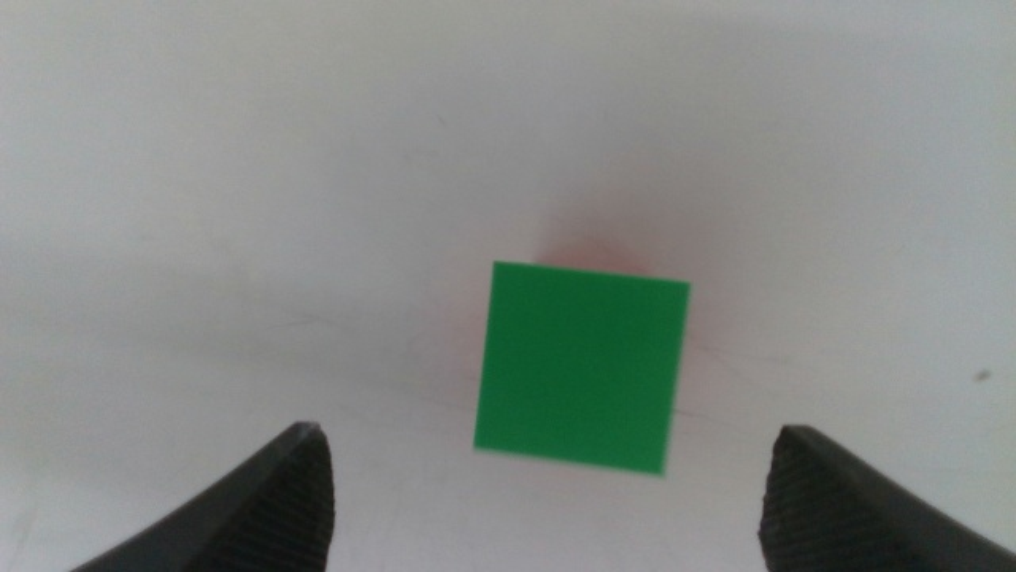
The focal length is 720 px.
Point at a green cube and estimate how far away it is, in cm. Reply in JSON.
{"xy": [583, 369], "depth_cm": 18.2}
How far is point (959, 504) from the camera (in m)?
0.264
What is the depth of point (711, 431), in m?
0.273
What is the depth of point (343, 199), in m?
0.287
